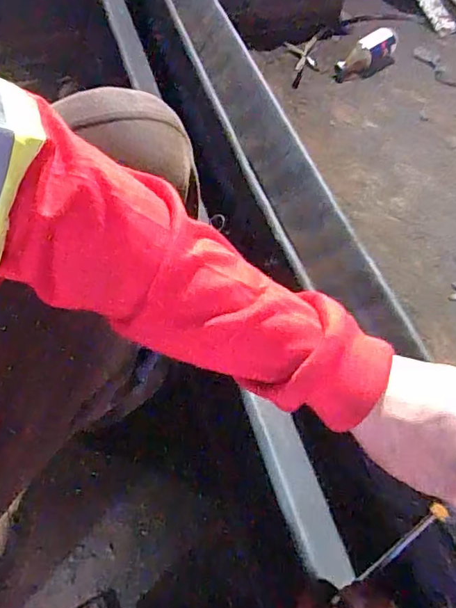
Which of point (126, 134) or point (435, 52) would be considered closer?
point (126, 134)

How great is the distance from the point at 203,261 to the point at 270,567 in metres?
0.49

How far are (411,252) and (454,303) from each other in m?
0.11

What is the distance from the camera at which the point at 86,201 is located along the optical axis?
0.23 meters

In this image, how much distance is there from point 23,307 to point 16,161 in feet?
0.57

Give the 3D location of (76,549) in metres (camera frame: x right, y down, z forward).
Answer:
(-0.183, 0.295, 0.628)

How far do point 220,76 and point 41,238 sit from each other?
20.98 inches

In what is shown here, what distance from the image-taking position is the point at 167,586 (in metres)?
0.62

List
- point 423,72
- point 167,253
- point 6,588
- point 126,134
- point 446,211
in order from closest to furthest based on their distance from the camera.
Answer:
point 167,253 → point 126,134 → point 6,588 → point 446,211 → point 423,72

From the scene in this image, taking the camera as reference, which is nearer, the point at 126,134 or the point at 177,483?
the point at 126,134

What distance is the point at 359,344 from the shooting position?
274 mm

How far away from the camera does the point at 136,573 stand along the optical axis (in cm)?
62.3

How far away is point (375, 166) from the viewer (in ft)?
3.20

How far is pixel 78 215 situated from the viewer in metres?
0.23

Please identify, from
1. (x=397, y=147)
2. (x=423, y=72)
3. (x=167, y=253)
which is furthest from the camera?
(x=423, y=72)

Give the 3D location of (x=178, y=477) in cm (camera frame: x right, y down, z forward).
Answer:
(-6.2, 21.8, 64.9)

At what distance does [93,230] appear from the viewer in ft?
0.78

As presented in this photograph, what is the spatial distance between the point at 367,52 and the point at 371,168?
1.051 feet

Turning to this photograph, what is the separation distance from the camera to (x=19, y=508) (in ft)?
2.08

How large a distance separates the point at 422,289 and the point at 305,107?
509 mm

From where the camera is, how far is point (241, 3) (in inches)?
47.66

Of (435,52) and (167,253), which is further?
(435,52)

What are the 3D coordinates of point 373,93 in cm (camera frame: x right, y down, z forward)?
(32.8, -47.5, 108.4)
